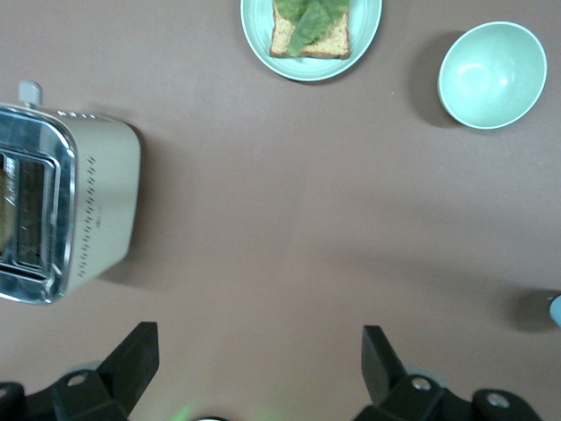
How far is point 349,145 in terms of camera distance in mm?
546

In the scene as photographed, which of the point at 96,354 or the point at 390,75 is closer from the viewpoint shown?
the point at 390,75

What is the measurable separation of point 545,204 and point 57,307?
0.872 meters

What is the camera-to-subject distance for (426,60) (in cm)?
51.0

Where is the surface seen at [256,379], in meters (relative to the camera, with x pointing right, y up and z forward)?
(-0.045, -0.318, 0.648)

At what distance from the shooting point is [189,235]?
60.2cm

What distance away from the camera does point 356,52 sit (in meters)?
0.500

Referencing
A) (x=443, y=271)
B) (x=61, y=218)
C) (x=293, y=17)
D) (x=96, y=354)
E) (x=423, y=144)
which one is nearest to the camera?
(x=61, y=218)

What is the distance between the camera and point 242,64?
53.6 cm

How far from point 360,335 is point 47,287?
19.31 inches

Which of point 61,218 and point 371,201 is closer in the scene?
point 61,218

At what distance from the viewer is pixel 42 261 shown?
44.9 centimetres

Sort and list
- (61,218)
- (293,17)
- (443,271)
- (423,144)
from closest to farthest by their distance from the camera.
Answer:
(61,218) → (293,17) → (423,144) → (443,271)

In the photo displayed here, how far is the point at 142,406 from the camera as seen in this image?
2.254 feet

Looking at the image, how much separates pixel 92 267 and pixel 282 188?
30.9 cm

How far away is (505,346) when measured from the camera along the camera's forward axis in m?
0.588

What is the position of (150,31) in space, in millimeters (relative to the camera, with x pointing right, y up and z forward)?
(-203, 279, 539)

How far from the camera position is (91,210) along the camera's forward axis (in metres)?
0.461

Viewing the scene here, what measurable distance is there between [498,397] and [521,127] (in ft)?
1.799

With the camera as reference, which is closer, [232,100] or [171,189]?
[232,100]

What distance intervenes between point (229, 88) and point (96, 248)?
312 mm

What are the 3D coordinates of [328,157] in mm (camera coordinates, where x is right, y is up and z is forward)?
(76, 84, 553)

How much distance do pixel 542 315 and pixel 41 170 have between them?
78.2 cm
